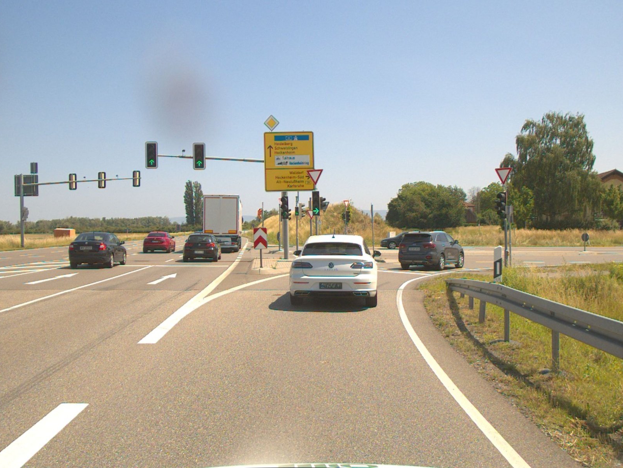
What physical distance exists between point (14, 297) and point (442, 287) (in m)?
10.8

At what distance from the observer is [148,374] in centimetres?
663

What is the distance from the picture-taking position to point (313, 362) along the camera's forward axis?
7.48 m

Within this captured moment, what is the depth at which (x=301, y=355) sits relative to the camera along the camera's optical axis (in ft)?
25.9

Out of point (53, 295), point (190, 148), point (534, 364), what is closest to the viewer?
point (534, 364)

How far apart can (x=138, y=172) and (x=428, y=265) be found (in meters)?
34.6

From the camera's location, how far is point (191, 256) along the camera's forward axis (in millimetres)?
31642

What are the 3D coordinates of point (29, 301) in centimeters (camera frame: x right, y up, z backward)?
(-612, -140, -1351)

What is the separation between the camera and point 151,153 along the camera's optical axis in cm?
3278

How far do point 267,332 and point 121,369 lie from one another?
2.96m

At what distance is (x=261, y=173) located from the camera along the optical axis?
3331 centimetres

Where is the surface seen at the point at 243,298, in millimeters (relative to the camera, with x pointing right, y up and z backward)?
(-1563, -1405, -14400)

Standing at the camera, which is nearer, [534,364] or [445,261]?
[534,364]

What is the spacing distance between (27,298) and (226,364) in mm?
8899

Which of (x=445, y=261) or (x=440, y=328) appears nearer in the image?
(x=440, y=328)

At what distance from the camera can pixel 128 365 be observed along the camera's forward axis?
23.8ft

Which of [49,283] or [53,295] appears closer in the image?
[53,295]

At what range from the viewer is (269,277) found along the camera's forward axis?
21.1 meters

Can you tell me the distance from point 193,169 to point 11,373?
26834 millimetres

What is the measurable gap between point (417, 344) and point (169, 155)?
2652 centimetres

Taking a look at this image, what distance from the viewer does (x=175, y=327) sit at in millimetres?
10097

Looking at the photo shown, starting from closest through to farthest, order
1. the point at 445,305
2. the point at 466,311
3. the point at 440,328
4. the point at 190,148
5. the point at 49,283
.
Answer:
the point at 440,328
the point at 466,311
the point at 445,305
the point at 49,283
the point at 190,148

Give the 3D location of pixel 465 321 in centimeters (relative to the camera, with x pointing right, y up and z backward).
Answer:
(278, -150, -1141)
